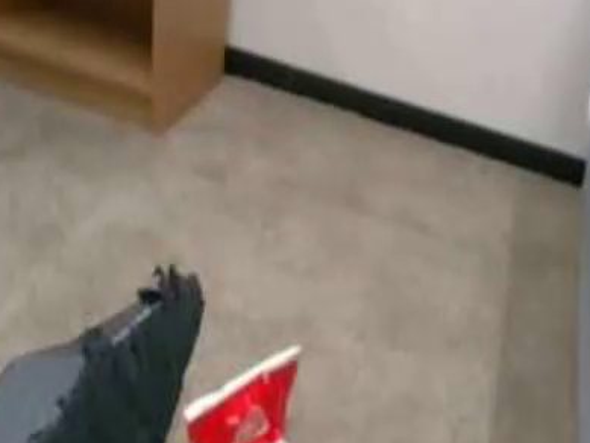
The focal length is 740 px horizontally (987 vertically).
am i right that pixel 3,64 is further from camera than pixel 352,390
Yes or no?
Answer:
Yes.
How much extra distance from the camera does pixel 222,153 have compared with pixel 510,380? Measure in meters. Round it.
Answer:
Approximately 0.4 m.
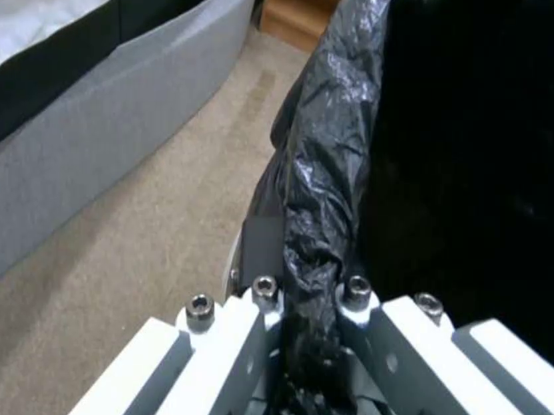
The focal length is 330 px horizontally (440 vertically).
am i right that pixel 185,75 is further from camera than pixel 353,102
Yes or no?
Answer:
Yes.
How much extra distance from the camera does pixel 234,122 have compared with pixel 4,414? Measure in meters. Round it.
Answer:
Approximately 0.5 m.
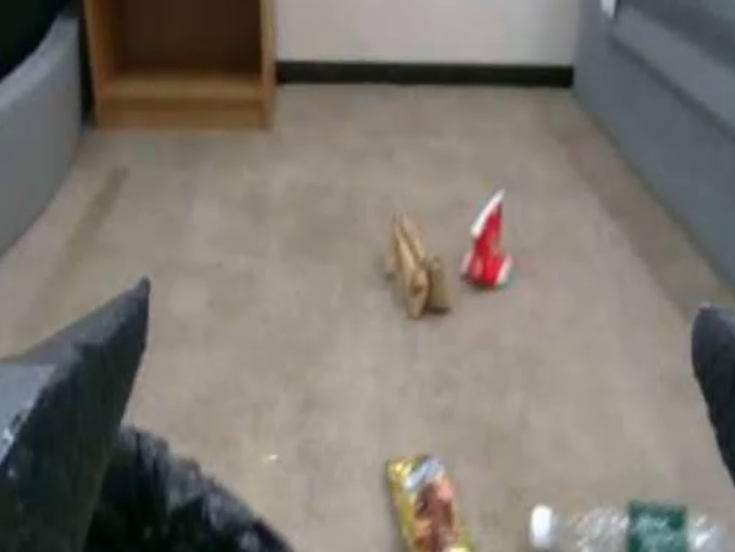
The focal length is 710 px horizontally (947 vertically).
am i right that pixel 530,366 is further from camera than pixel 498,295
Yes or no?
Answer:
No.
How much extra distance from the camera does pixel 690,35 have compared with pixel 222,503? Measure in meters. Round it.
Answer:
Approximately 0.9 m.
